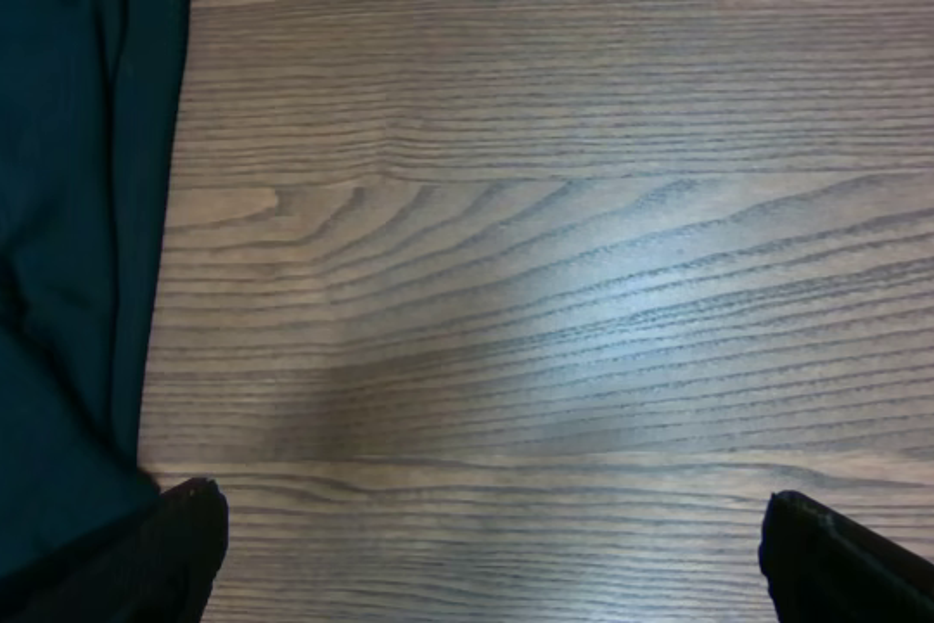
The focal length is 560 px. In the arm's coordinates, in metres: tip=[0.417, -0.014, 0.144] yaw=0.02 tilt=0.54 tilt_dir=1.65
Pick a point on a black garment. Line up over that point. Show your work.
Black garment: pixel (59, 66)
Spot straight below the gripper: (507, 419)
Offset right in the picture: about -0.200 m
Offset up in the picture: about 0.152 m
Picture right, in the arm's axes = (cos(yaw), sin(yaw)) = (cos(0.02), sin(0.02)) = (1.000, 0.020)
Picture up, in the arm's axes = (-sin(yaw), cos(yaw)) = (-0.020, 1.000)
Move = offset right * picture right + offset up * picture up = -0.200 * (1.000, 0.020) + 0.152 * (-0.020, 1.000) = (-0.203, 0.148) m
Goal = tip + move = (0.417, -0.014) + (-0.203, 0.148) = (0.214, 0.134) m
Length of the move = sqrt((-0.203)^2 + 0.148^2) = 0.251 m
Lined up before the move (within 0.02 m)? 0.251 >= 0.02, so no
